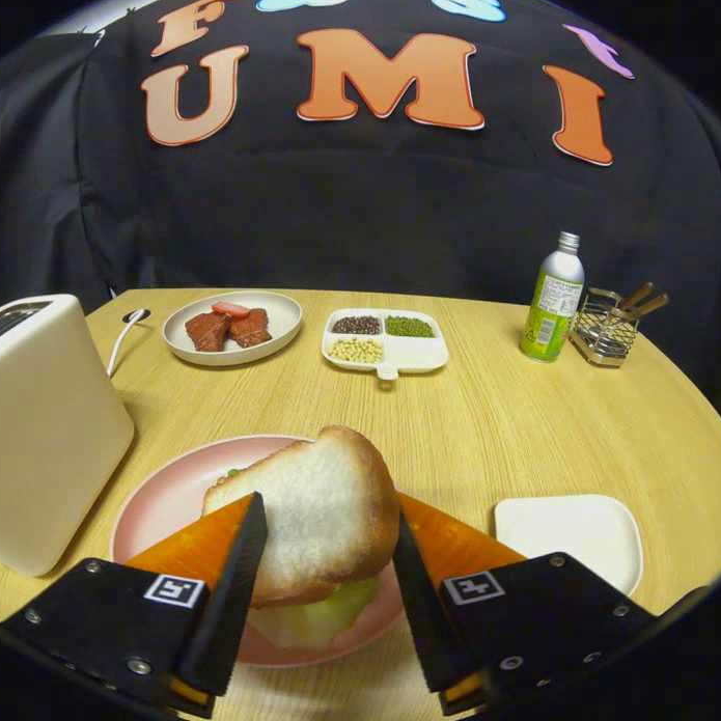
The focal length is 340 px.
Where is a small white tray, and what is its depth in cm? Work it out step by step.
Pixel: (411, 354)
Opposite edges: (322, 342), (446, 347)
Apparent span = sqrt((446 - 322)**2 + (347 - 342)**2) = 124 px
True span ~ 17.3 cm
Distance = focal length * true span / apparent span = 340 * 17.3 / 124 = 47.4 cm
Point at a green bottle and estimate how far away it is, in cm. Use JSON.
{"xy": [558, 288], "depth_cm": 36.0}
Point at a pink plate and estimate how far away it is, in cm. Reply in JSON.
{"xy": [162, 506], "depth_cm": 21.5}
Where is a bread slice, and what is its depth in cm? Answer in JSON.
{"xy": [323, 483], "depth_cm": 12.8}
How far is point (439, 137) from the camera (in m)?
0.507
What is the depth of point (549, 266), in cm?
36.4
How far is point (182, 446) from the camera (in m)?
0.296
